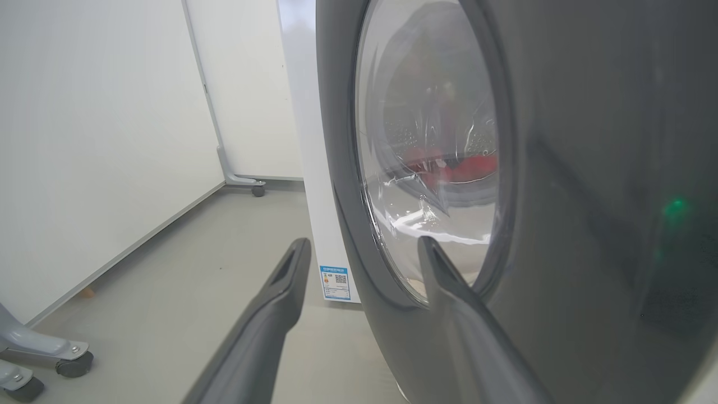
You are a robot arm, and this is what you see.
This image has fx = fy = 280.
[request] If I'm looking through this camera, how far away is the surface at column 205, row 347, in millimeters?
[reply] It's roughly 496 mm from the lens.
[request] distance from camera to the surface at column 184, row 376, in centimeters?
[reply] Its depth is about 44.8 cm.
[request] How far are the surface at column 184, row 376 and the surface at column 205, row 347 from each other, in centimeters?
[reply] The distance is about 5.6 cm.
